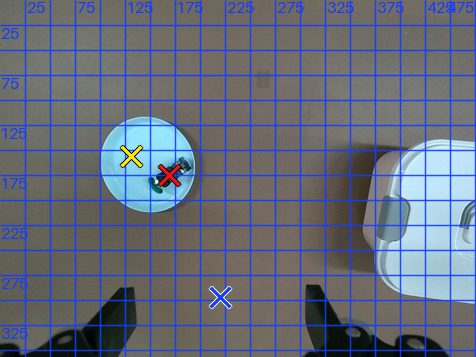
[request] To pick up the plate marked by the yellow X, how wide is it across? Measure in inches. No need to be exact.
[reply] 7 inches.
